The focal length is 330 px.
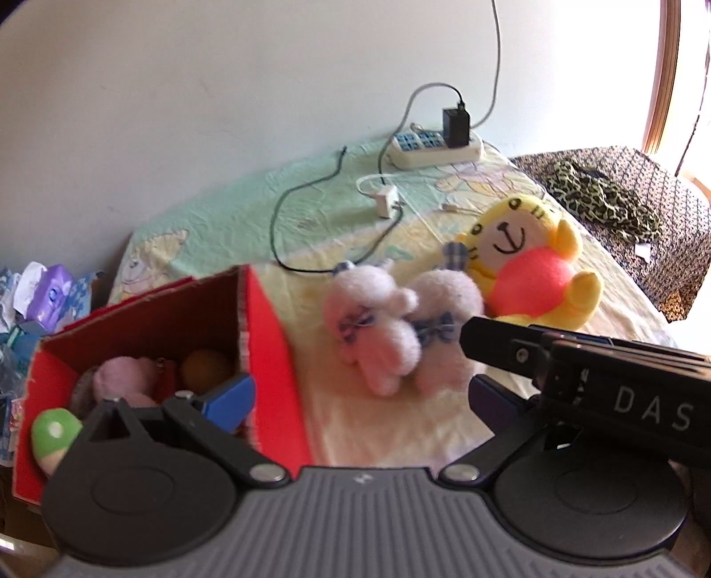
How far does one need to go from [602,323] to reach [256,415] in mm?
365

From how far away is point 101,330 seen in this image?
0.26 m

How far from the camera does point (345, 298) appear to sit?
12.08 inches

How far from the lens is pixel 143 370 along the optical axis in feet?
0.86

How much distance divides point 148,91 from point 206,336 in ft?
1.61

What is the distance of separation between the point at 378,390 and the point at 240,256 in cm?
30.2

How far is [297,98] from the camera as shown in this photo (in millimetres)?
540

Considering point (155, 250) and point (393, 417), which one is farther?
point (155, 250)

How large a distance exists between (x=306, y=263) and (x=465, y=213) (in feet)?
0.78

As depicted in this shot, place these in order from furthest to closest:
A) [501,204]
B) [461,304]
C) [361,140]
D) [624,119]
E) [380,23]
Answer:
[624,119] → [361,140] → [380,23] → [501,204] → [461,304]

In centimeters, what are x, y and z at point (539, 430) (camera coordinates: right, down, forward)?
(4.5, 3.5, 7.3)

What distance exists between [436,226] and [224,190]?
44.1 centimetres

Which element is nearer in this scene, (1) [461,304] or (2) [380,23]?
(1) [461,304]

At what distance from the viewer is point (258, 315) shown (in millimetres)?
243

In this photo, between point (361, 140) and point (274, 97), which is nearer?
point (274, 97)

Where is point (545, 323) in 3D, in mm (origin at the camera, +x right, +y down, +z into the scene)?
(166, 25, 275)

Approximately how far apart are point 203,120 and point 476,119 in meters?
0.60

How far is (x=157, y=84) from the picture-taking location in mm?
416

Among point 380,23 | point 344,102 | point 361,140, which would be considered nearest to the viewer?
point 380,23

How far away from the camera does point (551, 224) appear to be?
30.0 cm

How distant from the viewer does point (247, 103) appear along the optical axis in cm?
51.4

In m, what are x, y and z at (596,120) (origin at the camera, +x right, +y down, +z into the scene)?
(0.731, -0.559, 0.752)

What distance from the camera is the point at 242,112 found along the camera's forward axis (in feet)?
1.72
